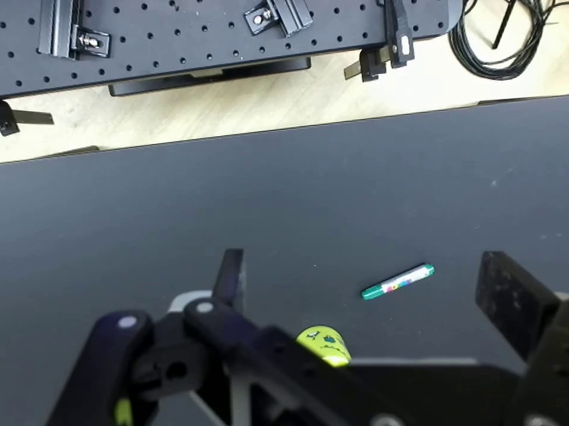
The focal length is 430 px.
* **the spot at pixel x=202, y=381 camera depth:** 116 mm
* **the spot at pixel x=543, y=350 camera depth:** 92 mm
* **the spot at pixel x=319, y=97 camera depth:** 1365 mm
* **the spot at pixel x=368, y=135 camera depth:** 642 mm
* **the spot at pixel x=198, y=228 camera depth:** 652 mm
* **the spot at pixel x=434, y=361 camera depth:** 740 mm
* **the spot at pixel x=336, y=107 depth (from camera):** 1375 mm
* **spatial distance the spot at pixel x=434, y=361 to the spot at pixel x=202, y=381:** 714 mm
